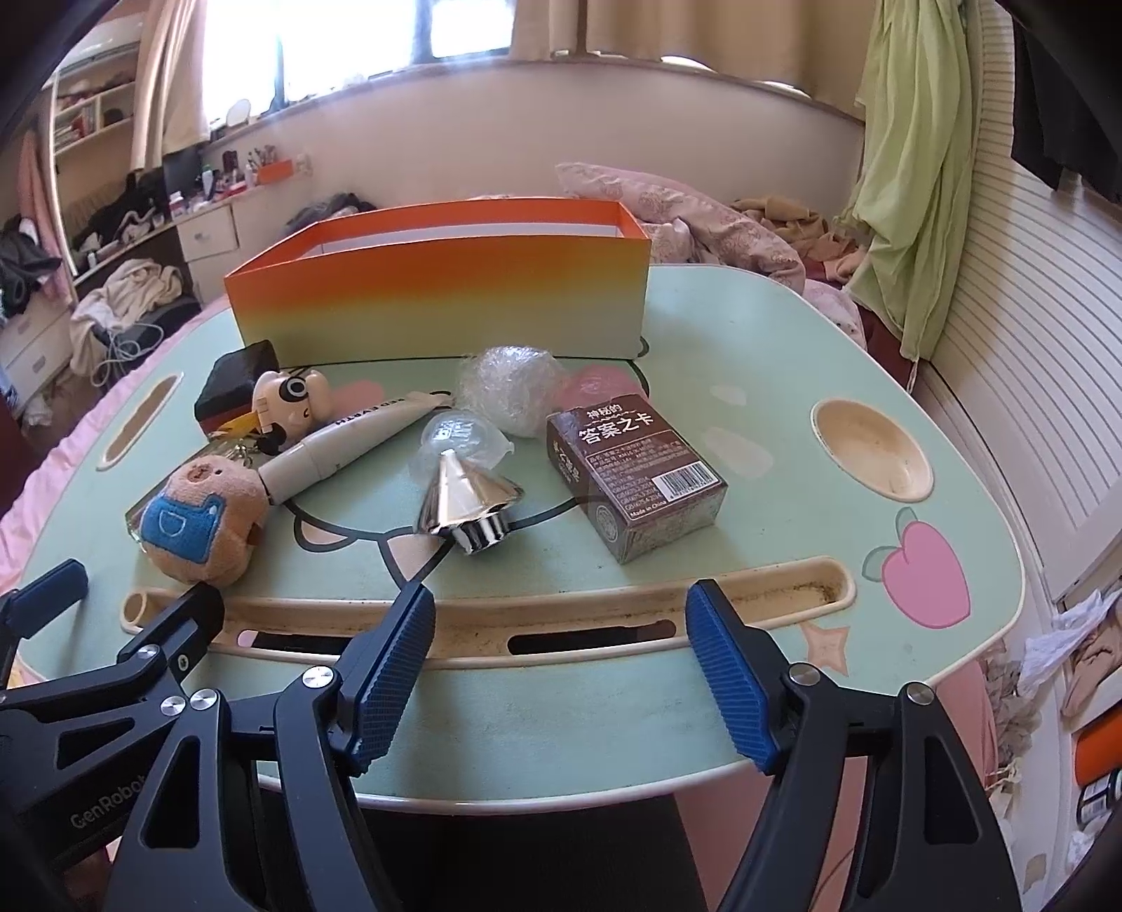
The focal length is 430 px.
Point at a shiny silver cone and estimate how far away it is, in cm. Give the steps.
Position in the image: (465, 501)
Endpoints: (453, 539), (484, 469)
Size in pixels = √((484 − 453)² + (539 − 469)²) = 77 px
Physical size ≈ 2.4 cm
Distance = focal length × physical size / size in pixels = 430 × 2.4 / 77 = 13.4 cm
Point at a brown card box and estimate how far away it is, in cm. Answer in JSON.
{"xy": [644, 485], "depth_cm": 13.3}
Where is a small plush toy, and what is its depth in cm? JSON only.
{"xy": [200, 530], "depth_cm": 10.4}
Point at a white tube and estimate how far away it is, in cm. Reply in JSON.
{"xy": [336, 445], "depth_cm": 15.4}
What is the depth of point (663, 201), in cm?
45.7
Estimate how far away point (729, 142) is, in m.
0.885
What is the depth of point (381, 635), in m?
0.087
